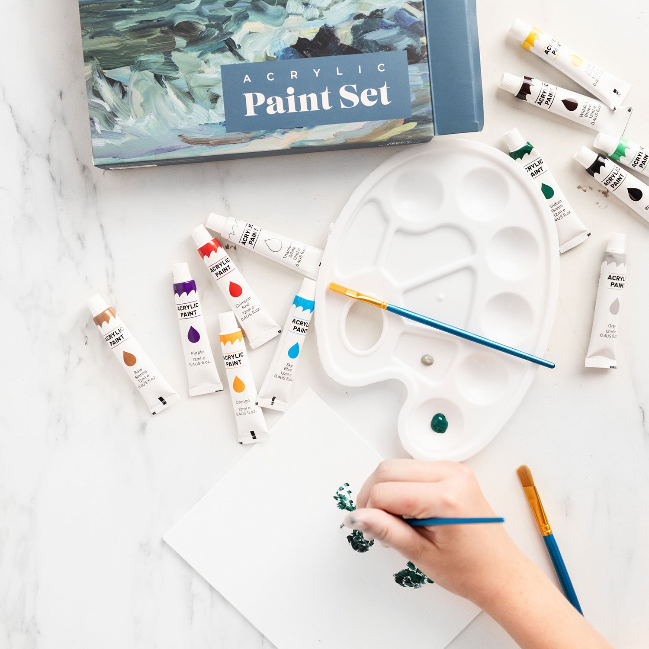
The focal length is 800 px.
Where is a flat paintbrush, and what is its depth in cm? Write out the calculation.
Position in the image: (440, 324)
Opposite edges: (329, 285), (553, 365)
Size in the image = sqrt((553 - 329)^2 + (365 - 285)^2) = 238 px
Real size: about 16.9 cm
Distance = focal length * real size / size in the image = 800 * 16.9 / 238 = 56.8 cm
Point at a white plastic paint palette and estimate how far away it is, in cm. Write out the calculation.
Position in the image: (444, 275)
Opposite edges: (434, 457), (452, 140)
Size in the image = sqrt((452 - 434)^2 + (457 - 140)^2) = 318 px
Real size: about 22.9 cm
Distance = focal length * real size / size in the image = 800 * 22.9 / 318 = 57.6 cm
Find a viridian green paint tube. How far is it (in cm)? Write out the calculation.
Position in the image: (549, 191)
Opposite edges: (511, 130), (579, 242)
Size in the image = sqrt((579 - 511)^2 + (242 - 130)^2) = 131 px
Real size: about 9.5 cm
Distance = focal length * real size / size in the image = 800 * 9.5 / 131 = 58.0 cm
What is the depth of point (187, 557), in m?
0.587
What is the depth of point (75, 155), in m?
0.585
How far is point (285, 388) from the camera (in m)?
0.580
